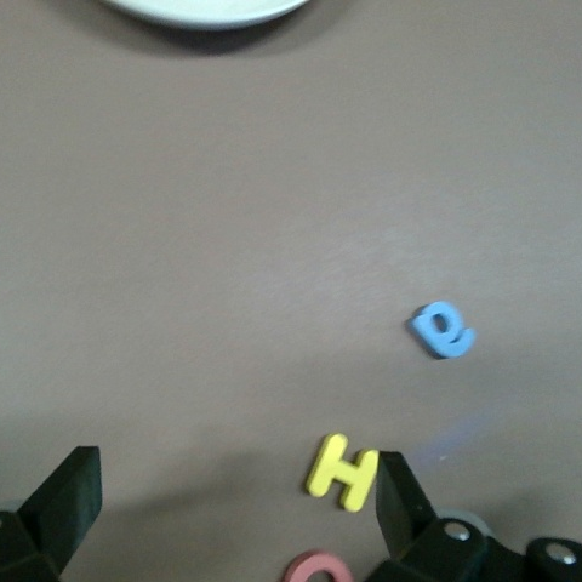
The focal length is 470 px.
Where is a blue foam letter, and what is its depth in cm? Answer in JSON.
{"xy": [448, 340], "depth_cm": 25.7}
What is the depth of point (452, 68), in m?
0.289
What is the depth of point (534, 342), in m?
0.276
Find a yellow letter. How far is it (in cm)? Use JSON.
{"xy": [358, 473], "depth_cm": 23.8}
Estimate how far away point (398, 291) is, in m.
0.264
